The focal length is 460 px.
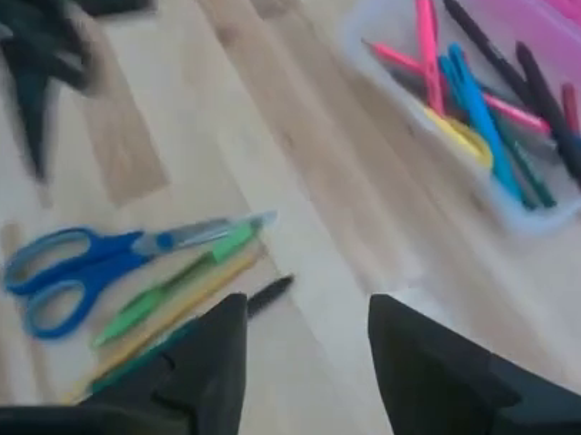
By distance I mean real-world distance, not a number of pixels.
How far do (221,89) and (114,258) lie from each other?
0.542 ft

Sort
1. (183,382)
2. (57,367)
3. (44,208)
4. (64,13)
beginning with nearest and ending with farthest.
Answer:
1. (183,382)
2. (64,13)
3. (57,367)
4. (44,208)

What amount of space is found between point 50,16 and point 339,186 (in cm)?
21.1

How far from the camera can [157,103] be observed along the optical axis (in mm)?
384

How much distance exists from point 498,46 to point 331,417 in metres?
0.311

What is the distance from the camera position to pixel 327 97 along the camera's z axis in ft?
1.243

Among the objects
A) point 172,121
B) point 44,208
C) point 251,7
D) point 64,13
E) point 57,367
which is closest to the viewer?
point 64,13

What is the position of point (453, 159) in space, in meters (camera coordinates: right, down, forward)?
(0.119, -0.043, 0.350)

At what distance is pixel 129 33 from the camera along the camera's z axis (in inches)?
16.48

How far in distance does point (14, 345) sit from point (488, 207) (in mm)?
342

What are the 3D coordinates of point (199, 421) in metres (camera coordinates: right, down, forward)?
(-0.012, 0.027, 0.059)

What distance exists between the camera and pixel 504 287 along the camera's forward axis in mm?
309

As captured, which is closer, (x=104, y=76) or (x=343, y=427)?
(x=343, y=427)

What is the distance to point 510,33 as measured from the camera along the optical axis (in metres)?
0.385

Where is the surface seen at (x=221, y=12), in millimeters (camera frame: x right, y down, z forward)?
(-63, -186, 424)

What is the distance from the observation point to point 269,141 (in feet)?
1.193

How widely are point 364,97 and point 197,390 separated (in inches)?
13.56

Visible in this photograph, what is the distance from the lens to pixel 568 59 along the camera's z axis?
1.168ft

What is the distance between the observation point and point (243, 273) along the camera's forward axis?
320mm

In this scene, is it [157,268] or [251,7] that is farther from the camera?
[251,7]

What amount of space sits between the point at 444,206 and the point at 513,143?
6.6 centimetres

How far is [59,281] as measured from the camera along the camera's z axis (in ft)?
1.029
